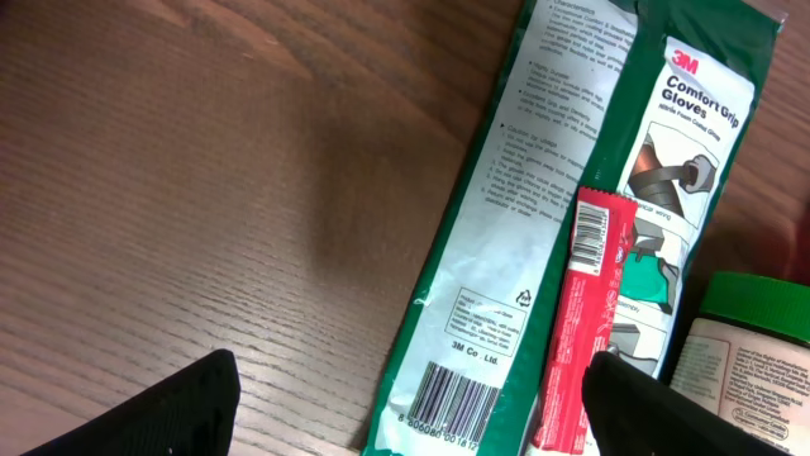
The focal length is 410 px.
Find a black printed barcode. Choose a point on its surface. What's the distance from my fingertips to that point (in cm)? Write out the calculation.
Where the fingertips would meet: pixel (404, 373), depth ≈ 9.5 cm
Black printed barcode: pixel (453, 403), depth ≈ 19.2 cm
Forward = object depth − fingertip depth = 19.2 − 9.5 = 9.7 cm
Right of the fingertips ≈ 2.2 cm
Down from the fingertips ≈ 4.8 cm
Distance = √(forward² + right² + down²) = √(9.7² + 2.2² + 4.8²) = 11.0 cm
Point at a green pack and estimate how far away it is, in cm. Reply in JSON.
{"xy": [628, 90], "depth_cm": 20.0}
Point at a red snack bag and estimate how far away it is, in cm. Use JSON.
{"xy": [605, 210], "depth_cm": 19.6}
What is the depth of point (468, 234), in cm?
19.3
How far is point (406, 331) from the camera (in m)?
0.196
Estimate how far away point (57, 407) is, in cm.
18.2
